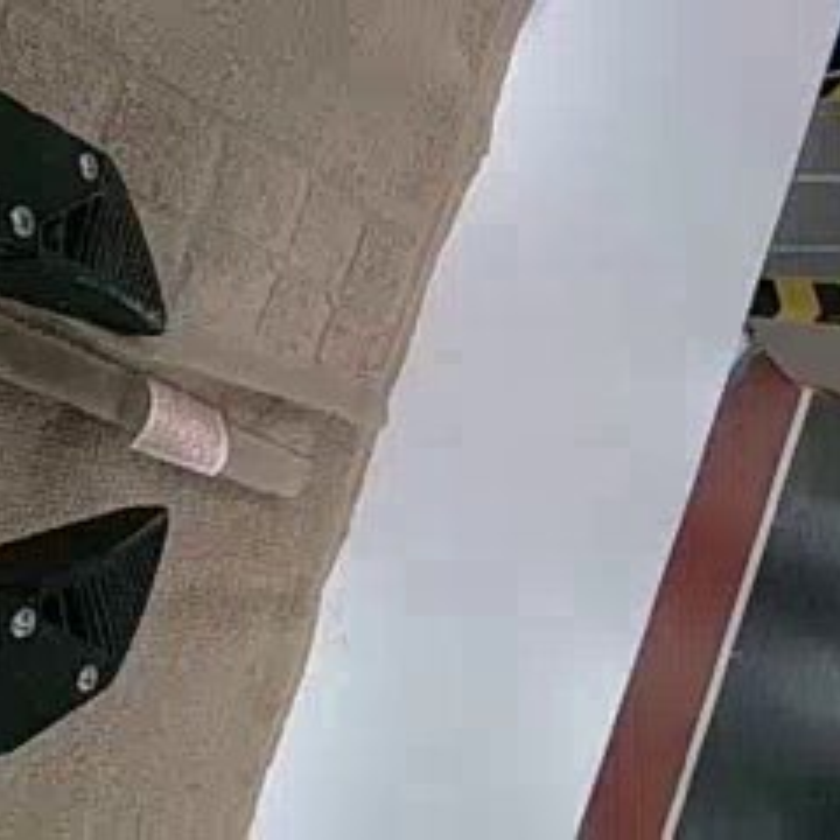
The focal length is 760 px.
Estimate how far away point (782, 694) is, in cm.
347.8
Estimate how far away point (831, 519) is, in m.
3.498
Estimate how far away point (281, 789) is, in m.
0.309
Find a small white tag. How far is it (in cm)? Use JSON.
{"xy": [187, 432], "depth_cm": 21.9}
